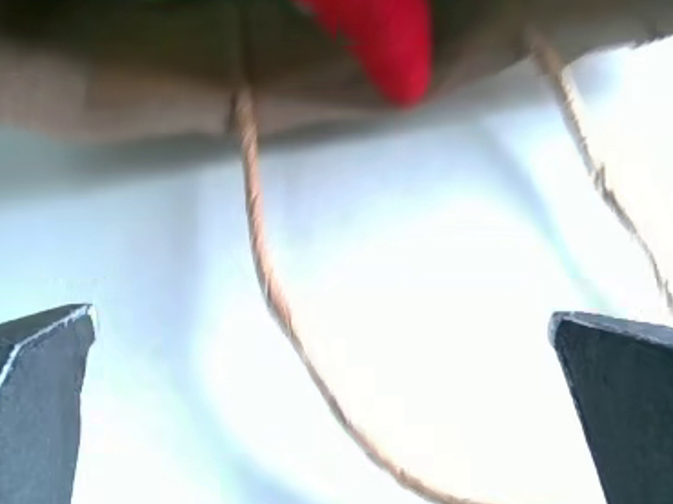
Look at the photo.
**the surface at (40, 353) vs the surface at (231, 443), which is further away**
The surface at (231, 443)

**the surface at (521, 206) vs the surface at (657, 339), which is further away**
The surface at (521, 206)

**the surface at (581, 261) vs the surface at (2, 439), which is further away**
The surface at (581, 261)

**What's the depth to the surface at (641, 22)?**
0.17 m

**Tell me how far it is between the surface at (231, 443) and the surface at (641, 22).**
0.13 m

